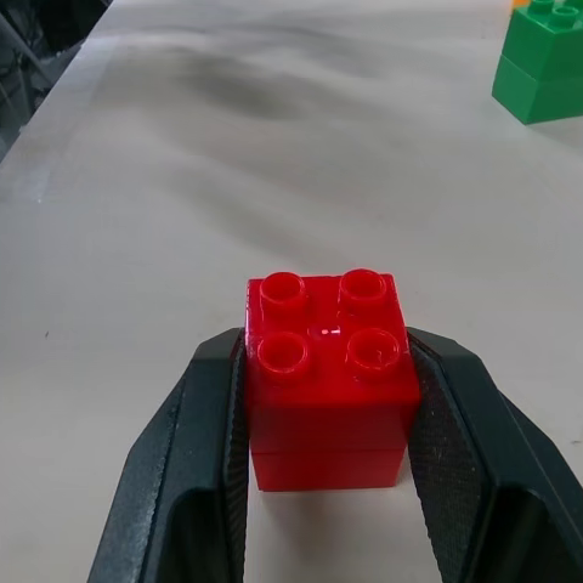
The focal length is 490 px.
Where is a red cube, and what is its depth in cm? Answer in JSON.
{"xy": [327, 378], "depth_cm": 8.0}
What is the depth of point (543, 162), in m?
0.182
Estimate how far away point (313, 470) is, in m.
0.094
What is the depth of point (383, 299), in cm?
8.9
